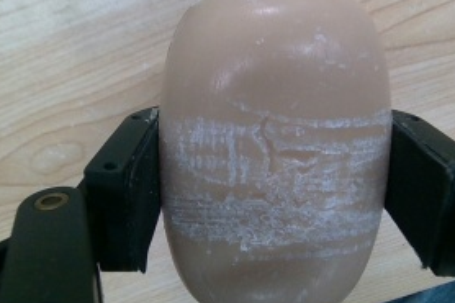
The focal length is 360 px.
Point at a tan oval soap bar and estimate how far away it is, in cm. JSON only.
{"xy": [275, 107], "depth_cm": 6.7}
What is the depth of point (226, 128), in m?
0.069
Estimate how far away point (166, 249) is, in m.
0.166
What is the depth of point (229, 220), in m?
0.074
